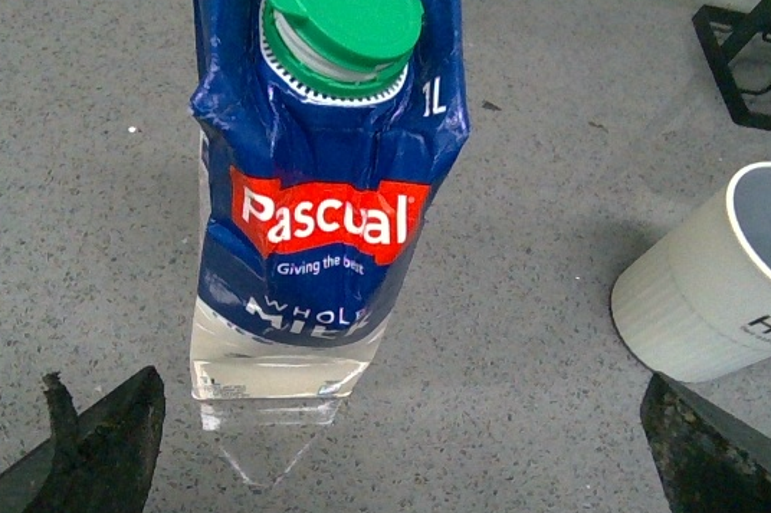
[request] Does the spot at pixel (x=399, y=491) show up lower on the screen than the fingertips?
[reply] yes
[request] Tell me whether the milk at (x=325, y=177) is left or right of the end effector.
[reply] left
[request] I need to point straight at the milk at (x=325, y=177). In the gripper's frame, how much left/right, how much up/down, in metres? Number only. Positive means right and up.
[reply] (-0.015, 0.026)
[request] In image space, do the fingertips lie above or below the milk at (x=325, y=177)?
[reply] below
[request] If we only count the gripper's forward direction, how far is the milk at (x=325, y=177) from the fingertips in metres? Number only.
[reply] 0.039
